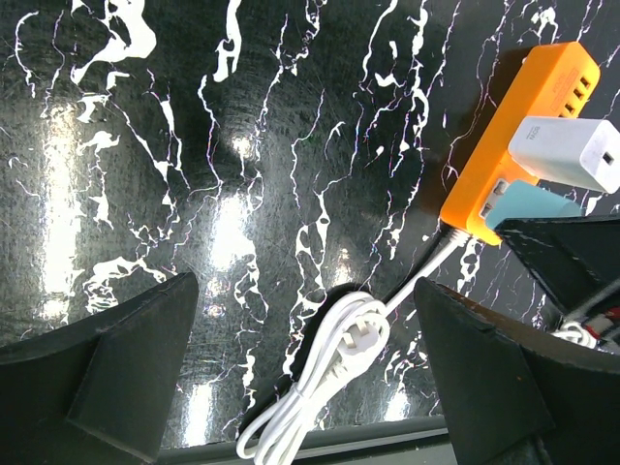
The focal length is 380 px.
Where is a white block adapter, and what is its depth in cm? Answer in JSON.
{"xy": [567, 150], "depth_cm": 24.1}
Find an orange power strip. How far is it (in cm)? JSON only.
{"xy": [556, 79], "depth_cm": 27.4}
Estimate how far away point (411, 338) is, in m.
0.355
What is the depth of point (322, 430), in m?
0.354
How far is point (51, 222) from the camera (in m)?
0.214
